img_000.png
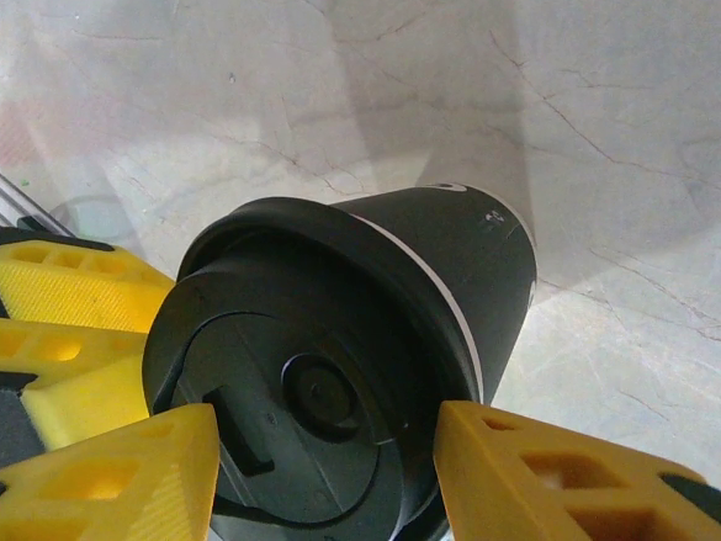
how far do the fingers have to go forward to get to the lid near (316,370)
0.6 centimetres

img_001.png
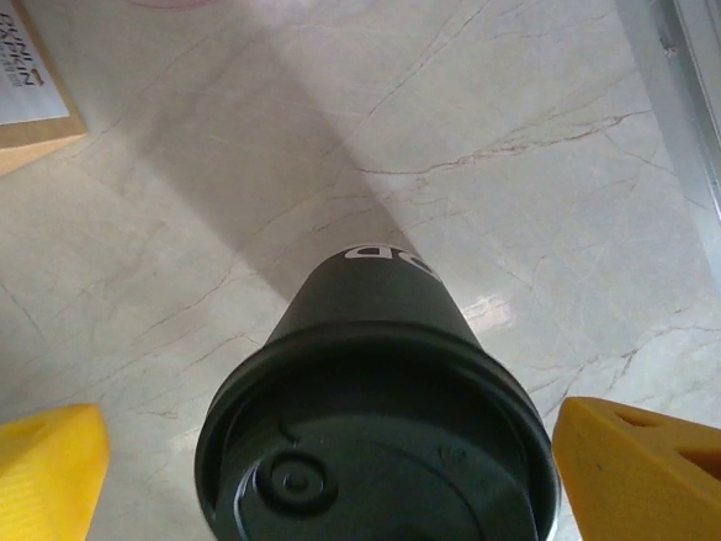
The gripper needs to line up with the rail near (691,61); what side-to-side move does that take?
14.4 centimetres right

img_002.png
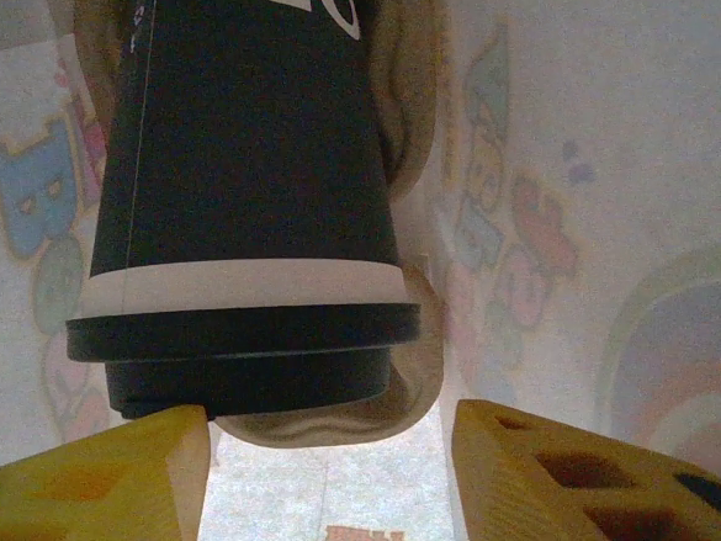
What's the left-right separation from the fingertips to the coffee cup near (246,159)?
1.6 centimetres left

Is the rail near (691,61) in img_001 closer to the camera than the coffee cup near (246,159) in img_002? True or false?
false

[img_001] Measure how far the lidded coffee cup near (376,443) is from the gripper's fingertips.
1.1 centimetres

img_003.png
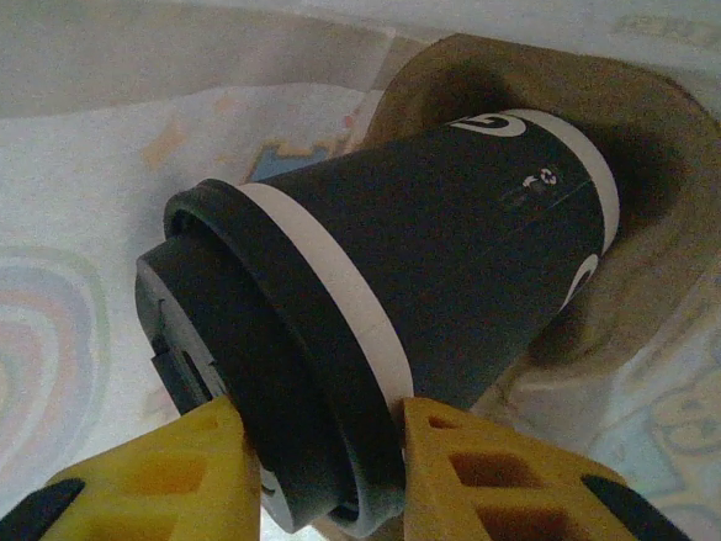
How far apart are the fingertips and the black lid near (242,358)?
2.3 centimetres

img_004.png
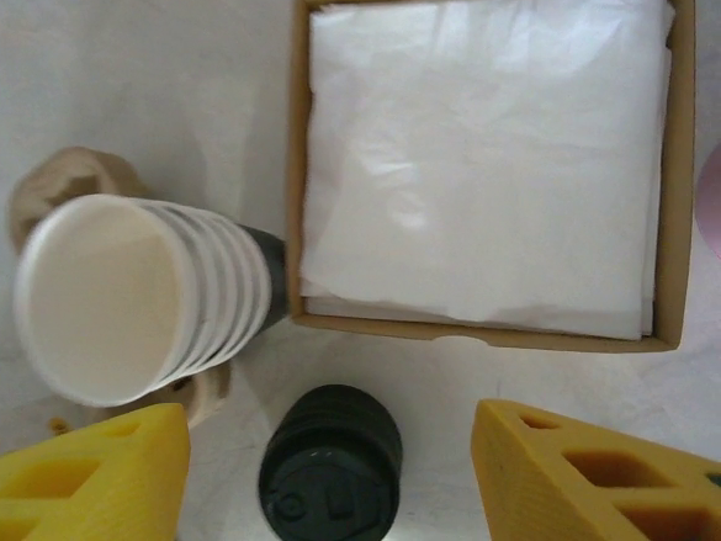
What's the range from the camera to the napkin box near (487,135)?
29.2 centimetres

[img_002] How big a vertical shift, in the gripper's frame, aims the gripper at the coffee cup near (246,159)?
4.5 centimetres up

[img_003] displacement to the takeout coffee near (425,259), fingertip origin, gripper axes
2.0 centimetres right / 2.5 centimetres up / 2.2 centimetres forward

